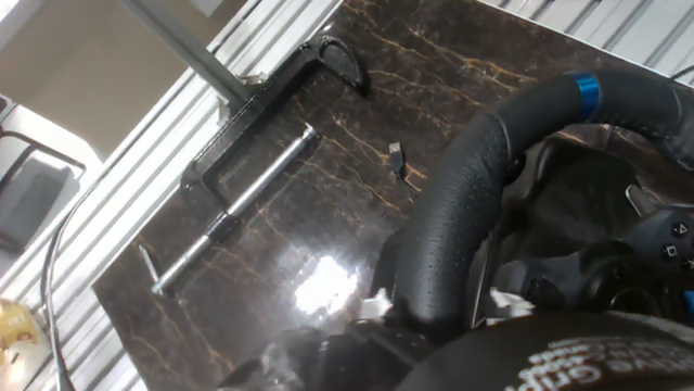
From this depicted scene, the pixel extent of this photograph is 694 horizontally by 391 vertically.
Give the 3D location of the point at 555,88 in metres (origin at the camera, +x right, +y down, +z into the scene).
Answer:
(0.113, -0.062, 0.277)

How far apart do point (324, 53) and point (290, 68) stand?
0.052 m

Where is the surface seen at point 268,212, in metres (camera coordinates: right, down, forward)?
(-0.105, 0.017, 0.601)

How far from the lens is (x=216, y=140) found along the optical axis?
25.72 inches

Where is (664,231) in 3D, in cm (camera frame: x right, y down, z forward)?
(17.6, 1.9, 28.0)

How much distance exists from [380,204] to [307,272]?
11.0cm

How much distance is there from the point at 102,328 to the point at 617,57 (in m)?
0.682

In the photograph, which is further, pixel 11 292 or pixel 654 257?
pixel 11 292

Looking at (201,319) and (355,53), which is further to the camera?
(355,53)

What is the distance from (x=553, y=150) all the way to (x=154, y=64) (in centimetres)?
184.3

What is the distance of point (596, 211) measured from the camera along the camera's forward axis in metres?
0.336

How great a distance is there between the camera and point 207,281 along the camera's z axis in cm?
59.6

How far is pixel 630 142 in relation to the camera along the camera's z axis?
45.6cm

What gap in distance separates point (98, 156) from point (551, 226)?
2.353 metres

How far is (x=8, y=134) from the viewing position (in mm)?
2147

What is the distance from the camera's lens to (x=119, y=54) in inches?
70.70

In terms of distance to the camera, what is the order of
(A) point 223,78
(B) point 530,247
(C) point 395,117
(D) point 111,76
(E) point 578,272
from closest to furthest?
(E) point 578,272 < (B) point 530,247 < (C) point 395,117 < (A) point 223,78 < (D) point 111,76

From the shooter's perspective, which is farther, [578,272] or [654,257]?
[654,257]

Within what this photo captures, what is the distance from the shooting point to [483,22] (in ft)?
1.896

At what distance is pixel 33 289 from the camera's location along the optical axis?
0.728m

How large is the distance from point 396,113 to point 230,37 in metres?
0.342

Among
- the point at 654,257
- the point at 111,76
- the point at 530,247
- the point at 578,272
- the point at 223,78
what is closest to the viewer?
the point at 578,272

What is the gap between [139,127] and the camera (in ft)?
2.539
